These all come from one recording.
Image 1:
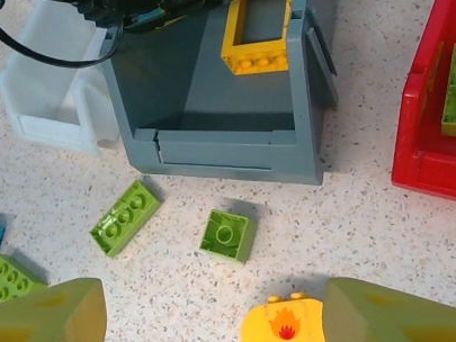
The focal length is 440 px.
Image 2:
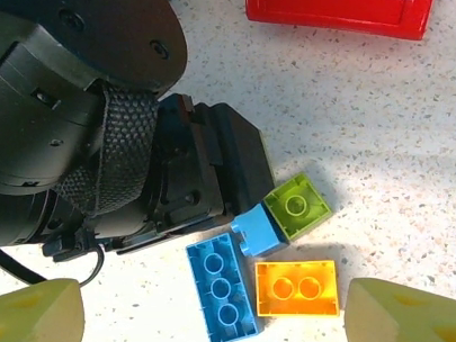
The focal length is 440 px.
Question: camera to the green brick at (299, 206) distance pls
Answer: Roughly 280 millimetres.

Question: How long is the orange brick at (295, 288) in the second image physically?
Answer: Roughly 48 millimetres.

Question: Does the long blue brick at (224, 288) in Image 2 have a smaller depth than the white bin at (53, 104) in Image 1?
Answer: Yes.

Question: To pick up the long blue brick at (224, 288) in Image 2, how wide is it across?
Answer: Roughly 31 millimetres.

